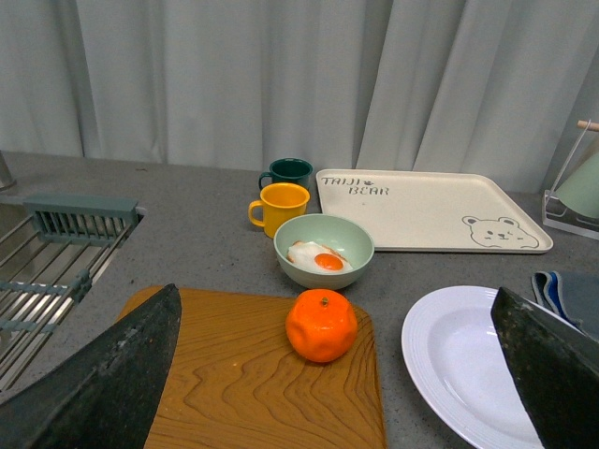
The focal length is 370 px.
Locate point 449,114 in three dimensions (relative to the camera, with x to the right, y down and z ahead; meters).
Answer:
(0.287, -0.220, 0.707)

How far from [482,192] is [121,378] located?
2.639 feet

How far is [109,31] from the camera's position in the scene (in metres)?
0.66

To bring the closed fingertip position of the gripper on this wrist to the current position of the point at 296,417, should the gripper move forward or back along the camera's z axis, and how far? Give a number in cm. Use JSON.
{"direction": "forward", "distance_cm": 23.9}

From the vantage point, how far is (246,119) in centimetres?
73.8

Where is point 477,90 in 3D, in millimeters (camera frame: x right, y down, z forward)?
(327, -257, 678)

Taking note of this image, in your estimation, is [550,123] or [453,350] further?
[550,123]

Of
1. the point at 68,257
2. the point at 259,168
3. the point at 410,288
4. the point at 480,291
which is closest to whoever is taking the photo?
the point at 480,291

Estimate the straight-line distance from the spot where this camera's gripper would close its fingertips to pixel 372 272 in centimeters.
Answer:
44.8

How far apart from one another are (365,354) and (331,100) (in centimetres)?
48.5

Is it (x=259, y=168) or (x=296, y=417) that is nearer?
(x=296, y=417)

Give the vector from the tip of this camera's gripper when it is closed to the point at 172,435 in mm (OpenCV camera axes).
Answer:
(-120, 159, 219)

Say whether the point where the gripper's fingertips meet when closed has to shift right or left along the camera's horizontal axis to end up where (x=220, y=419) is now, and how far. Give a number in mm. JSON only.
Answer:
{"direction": "left", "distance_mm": 81}

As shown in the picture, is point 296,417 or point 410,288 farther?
point 410,288

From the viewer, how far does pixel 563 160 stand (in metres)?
0.74

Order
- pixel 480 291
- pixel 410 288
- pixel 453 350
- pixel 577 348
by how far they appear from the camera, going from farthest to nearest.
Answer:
pixel 410 288
pixel 480 291
pixel 453 350
pixel 577 348

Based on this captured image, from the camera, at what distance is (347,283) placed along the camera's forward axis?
0.47 m

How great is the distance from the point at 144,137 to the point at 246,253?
0.40m

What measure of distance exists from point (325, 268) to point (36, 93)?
2.269 feet

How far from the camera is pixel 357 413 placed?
13.66 inches

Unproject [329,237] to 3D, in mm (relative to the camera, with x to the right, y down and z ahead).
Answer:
(46, 10, 550)

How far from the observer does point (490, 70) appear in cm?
66.8

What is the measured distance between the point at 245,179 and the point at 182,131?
163mm

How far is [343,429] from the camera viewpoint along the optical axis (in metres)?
0.33

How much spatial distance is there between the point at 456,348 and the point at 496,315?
0.37 m

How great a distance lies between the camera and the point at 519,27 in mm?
627

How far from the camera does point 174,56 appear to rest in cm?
68.6
